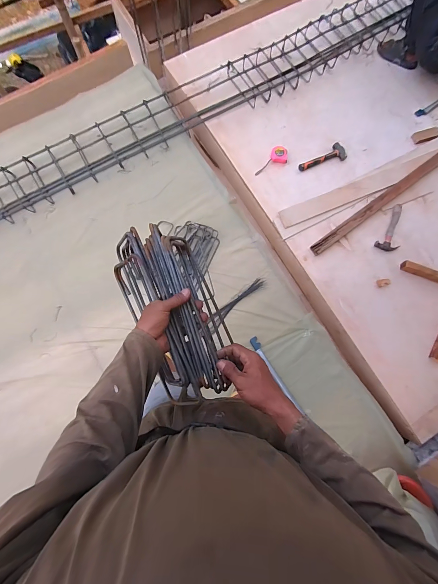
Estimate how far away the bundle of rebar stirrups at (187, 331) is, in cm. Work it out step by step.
Edges: (150, 223), (224, 392)
Actual span ~ 35.8 cm
Span in pixels = sqrt((224 - 150)**2 + (392 - 223)**2) = 184 px
Focal length ~ 280 px
Depth = focal length * actual span / span in pixels = 280 * 35.8 / 184 = 54.5 cm
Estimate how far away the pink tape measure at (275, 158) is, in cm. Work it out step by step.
Edges: (254, 173), (287, 159)
Actual span ~ 20.8 cm
Span in pixels = sqrt((287 - 254)**2 + (173 - 159)**2) = 36 px
Depth = focal length * actual span / span in pixels = 280 * 20.8 / 36 = 161.8 cm
